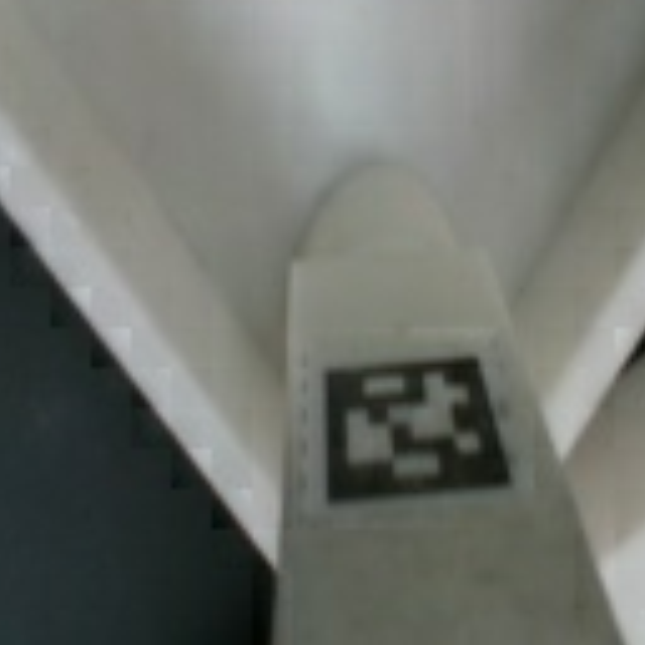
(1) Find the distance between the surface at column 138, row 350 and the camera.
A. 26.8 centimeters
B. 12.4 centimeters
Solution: B
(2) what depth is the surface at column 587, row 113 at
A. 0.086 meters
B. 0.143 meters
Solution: B
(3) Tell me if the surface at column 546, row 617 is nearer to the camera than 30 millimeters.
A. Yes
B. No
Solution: B
